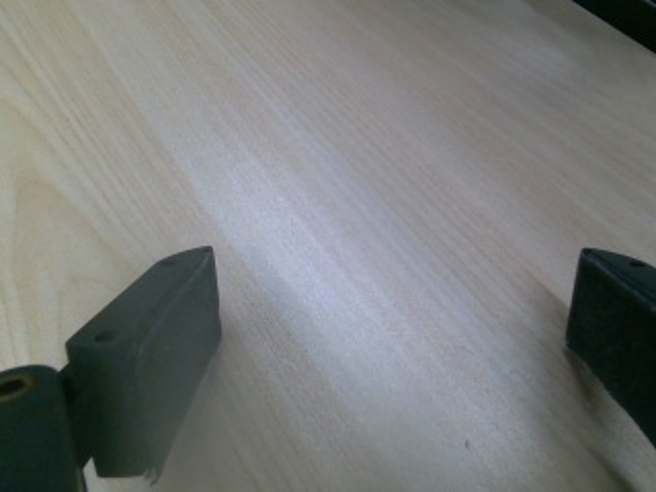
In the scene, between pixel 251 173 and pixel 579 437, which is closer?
pixel 579 437

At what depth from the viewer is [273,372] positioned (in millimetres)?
100

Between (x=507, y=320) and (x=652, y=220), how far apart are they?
0.05 metres

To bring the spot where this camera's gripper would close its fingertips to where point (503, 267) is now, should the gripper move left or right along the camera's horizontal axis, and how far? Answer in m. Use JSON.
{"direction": "right", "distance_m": 0.028}

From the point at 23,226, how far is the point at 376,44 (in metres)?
0.12

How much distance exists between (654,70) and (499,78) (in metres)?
0.05

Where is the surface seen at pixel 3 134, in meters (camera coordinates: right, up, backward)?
(-0.098, 0.034, -0.139)

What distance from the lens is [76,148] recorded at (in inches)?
5.32

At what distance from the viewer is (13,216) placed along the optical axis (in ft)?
0.41

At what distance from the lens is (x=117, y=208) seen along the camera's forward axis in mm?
124

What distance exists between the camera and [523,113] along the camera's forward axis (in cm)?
13.2

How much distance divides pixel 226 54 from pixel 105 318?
0.11m

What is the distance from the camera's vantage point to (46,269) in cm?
11.6

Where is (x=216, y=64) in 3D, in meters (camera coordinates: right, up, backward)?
(-0.037, 0.060, -0.150)

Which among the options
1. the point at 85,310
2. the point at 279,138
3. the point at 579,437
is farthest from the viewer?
the point at 279,138

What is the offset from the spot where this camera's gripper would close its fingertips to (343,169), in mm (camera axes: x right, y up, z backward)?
(-11, 28, -14)

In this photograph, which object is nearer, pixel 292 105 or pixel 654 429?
pixel 654 429

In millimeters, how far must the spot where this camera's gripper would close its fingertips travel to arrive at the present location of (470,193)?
32

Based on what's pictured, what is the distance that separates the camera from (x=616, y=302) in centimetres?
7.2

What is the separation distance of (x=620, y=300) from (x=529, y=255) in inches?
1.55

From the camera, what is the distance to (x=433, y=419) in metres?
0.09

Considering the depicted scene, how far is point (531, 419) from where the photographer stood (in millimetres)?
91

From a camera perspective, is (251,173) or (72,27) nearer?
(251,173)

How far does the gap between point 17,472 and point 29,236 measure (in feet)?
0.30

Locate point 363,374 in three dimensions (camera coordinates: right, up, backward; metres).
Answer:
(0.008, -0.028, -0.098)

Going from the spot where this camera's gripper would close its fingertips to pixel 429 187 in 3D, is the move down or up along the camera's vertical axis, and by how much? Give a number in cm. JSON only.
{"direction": "up", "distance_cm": 2.2}

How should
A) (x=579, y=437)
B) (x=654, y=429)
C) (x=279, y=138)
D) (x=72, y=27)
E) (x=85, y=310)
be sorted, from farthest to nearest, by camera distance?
(x=72, y=27) > (x=279, y=138) > (x=85, y=310) > (x=579, y=437) > (x=654, y=429)
